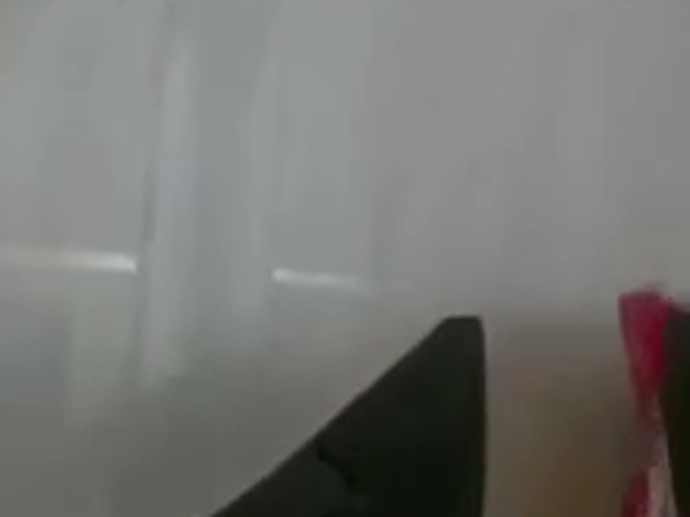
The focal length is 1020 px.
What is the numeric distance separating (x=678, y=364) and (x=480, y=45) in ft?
0.259

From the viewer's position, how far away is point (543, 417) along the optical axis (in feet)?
0.505

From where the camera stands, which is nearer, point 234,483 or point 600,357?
point 234,483

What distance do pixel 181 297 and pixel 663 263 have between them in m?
0.080

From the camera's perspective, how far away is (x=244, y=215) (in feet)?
0.466

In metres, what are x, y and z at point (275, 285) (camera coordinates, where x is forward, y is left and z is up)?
(0.142, 0.009, -0.003)

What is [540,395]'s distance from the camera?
0.507 ft

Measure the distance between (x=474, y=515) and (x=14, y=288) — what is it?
0.225 ft

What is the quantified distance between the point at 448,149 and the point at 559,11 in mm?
34

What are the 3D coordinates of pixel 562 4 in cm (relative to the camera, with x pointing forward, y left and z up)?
(16.6, -3.7, 4.3)

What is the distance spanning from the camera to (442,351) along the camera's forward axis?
0.311 feet

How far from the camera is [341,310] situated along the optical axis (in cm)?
14.5

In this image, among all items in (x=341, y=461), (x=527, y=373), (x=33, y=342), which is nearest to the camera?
(x=341, y=461)

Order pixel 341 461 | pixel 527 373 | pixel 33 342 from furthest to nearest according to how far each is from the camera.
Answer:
pixel 527 373
pixel 33 342
pixel 341 461

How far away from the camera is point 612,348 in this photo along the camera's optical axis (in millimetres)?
161

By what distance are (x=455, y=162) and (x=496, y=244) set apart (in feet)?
0.046

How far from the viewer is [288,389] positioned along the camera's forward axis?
0.463 feet

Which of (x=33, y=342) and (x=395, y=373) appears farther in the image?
(x=33, y=342)

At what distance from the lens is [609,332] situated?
0.161 m

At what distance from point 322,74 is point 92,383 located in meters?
0.053

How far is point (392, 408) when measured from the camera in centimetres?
8.2

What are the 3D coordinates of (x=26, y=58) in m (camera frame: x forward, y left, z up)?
(0.135, 0.040, 0.026)

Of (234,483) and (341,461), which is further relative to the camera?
(234,483)
